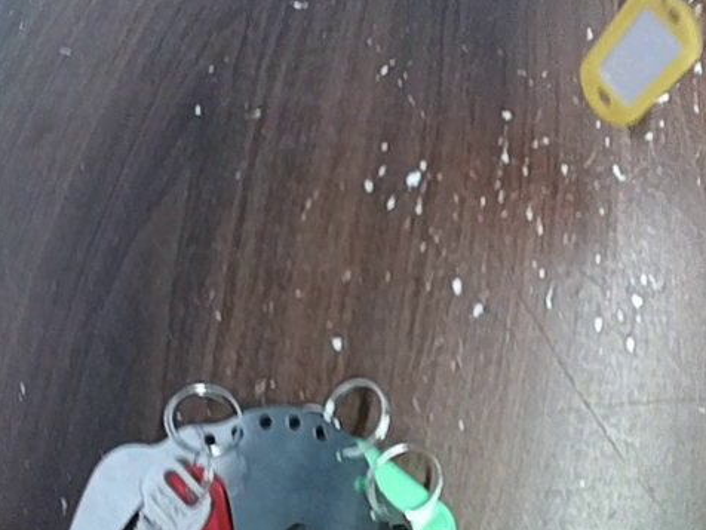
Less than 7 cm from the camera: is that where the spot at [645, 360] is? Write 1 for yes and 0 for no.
0
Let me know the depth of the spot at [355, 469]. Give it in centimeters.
about 13.5 cm
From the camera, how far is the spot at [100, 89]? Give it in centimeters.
about 20.0 cm
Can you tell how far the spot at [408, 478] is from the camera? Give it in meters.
about 0.137 m
